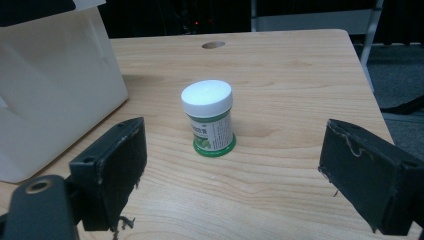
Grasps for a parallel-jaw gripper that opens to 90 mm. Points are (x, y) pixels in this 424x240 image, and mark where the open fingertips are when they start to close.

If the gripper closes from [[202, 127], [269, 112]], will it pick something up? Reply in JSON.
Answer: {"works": false, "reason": "finger_hits_object"}

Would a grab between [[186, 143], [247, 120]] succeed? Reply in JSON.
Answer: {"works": true}

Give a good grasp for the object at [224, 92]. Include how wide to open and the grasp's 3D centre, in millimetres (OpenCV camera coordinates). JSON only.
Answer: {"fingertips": [[175, 127], [246, 115]], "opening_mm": 62, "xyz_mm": [0, 2, 189]}

